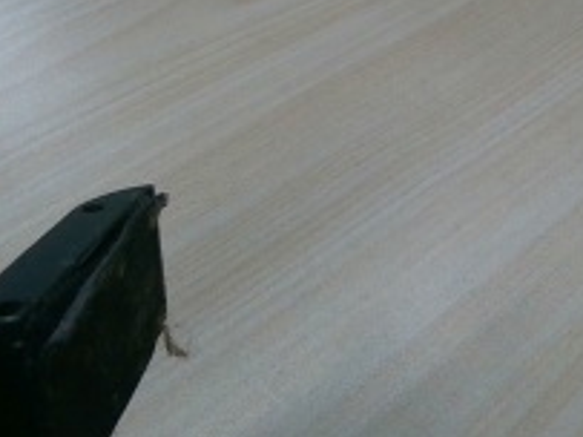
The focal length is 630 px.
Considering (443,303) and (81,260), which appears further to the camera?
(443,303)

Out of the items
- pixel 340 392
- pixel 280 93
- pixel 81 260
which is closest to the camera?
pixel 81 260

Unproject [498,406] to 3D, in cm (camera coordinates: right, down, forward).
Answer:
(4.5, 4.0, 13.3)

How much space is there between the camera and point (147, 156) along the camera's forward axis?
0.182 m

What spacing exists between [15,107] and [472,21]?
15.3 centimetres

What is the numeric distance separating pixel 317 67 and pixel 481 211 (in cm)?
7.4

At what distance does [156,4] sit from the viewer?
225 millimetres

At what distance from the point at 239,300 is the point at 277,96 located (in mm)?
71

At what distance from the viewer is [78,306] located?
75 mm

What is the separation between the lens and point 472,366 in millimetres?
139

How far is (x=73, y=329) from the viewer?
7.3 cm

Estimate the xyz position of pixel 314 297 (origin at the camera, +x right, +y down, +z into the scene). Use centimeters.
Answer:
(0.6, 1.9, 15.2)

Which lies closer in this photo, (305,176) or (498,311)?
(498,311)

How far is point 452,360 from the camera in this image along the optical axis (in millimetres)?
140

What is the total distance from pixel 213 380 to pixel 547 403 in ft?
0.238

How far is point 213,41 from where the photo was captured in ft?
0.694

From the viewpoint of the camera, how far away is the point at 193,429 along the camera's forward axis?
0.136 metres

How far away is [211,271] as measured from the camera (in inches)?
6.21

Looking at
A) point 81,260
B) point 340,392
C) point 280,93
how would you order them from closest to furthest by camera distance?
point 81,260 < point 340,392 < point 280,93

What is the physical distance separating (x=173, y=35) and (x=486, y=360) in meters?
0.147

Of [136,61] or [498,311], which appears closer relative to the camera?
[498,311]

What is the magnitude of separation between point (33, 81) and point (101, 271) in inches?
5.73

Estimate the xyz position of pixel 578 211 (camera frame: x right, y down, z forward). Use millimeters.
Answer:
(78, -2, 162)
